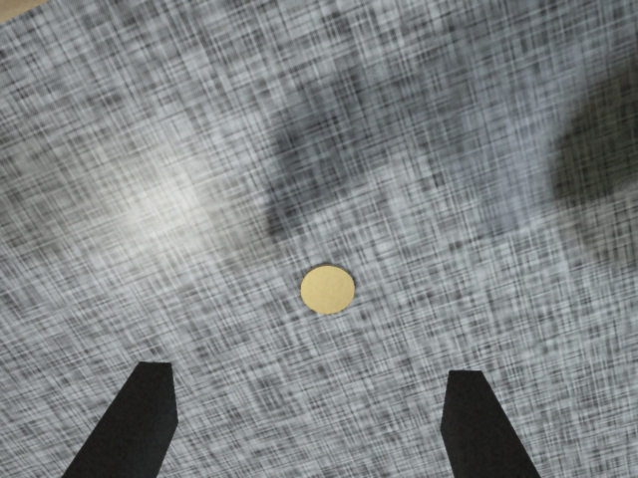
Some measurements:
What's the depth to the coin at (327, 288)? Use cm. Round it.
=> 20 cm
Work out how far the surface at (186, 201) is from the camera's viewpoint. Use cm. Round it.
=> 19 cm
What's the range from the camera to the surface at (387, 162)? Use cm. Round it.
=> 18 cm
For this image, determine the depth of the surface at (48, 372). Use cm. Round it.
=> 22 cm
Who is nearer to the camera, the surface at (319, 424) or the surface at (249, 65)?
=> The surface at (249, 65)
